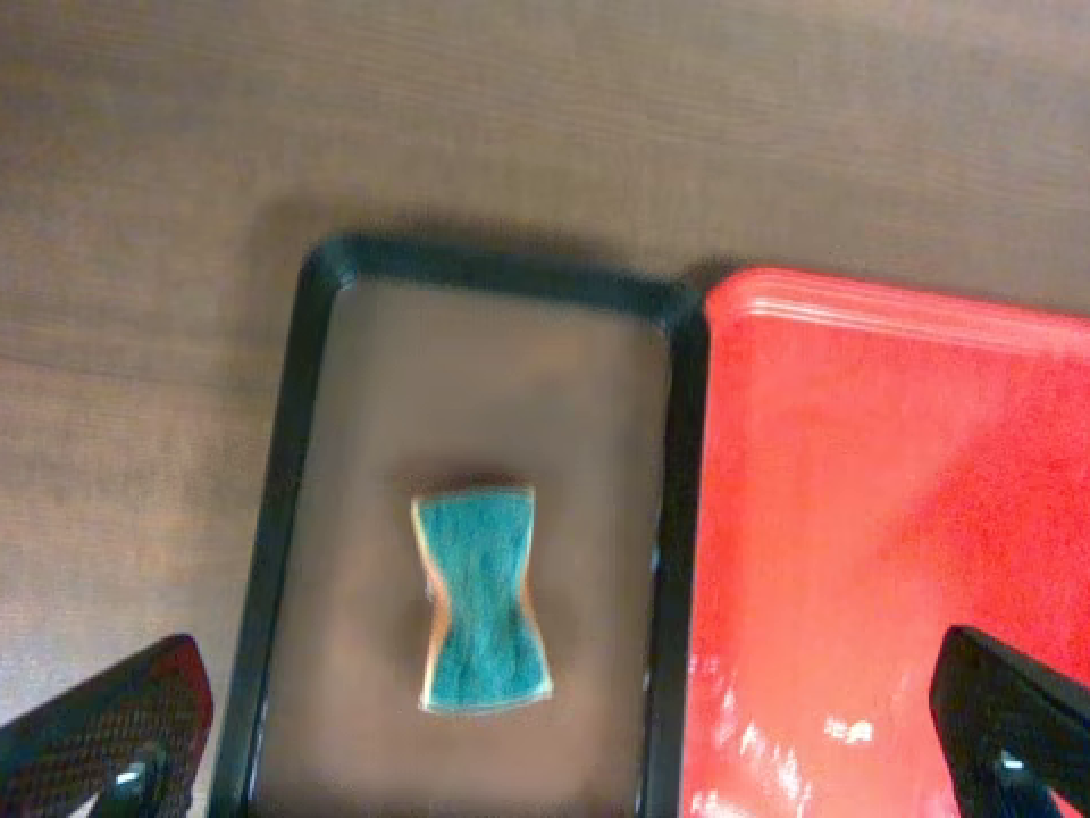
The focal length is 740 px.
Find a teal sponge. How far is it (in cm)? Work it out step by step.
Position in the image: (480, 603)
Edges: (468, 489), (488, 711)
Size in the image = √((488 - 468)² + (711 - 489)²) = 223 px
True size ≈ 9.5 cm
Depth = focal length × true size / size in the image = 740 × 9.5 / 223 = 31.5 cm
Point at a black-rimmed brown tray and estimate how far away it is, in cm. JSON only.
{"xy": [303, 455], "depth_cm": 34.2}
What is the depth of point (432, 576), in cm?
32.4
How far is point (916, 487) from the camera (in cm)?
39.7
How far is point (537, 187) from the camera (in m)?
0.394
